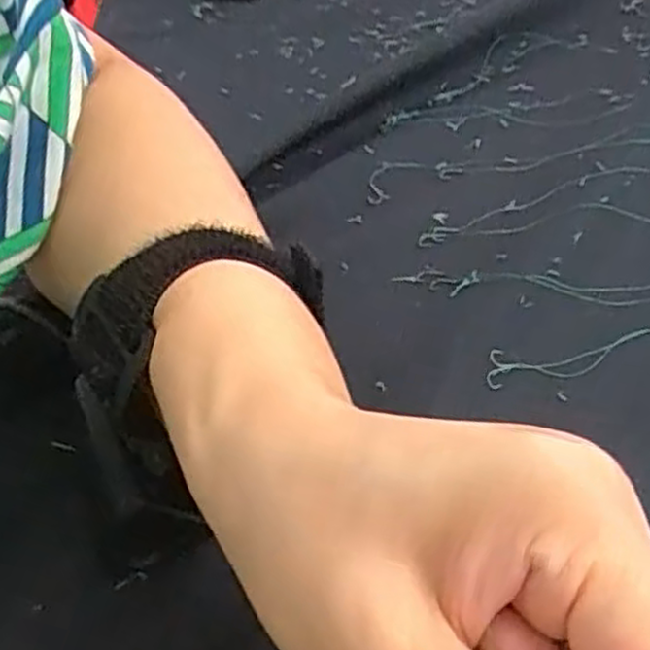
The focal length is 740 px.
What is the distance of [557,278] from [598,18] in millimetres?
275

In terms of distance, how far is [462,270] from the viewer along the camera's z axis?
1.140 feet

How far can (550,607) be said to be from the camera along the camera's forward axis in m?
0.115

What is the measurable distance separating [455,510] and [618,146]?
32.5 centimetres

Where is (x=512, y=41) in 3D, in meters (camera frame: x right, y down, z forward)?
(0.123, -0.173, 0.495)

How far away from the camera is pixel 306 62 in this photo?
498 millimetres

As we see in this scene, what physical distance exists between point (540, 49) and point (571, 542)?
0.446m

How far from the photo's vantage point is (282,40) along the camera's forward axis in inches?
20.25

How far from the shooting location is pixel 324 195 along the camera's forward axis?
1.289 feet

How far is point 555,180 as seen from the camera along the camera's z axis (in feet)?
1.275

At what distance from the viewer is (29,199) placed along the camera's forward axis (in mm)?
264

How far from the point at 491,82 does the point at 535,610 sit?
409mm

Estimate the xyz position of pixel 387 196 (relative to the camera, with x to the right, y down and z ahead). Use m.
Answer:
(0.035, -0.061, 0.396)

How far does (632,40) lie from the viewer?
50.3cm

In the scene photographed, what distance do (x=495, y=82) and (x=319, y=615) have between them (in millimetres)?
408

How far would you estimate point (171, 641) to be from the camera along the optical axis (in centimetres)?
24.0

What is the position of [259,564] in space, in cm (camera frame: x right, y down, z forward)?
(-1.2, 4.7, 14.1)

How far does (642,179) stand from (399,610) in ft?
1.059
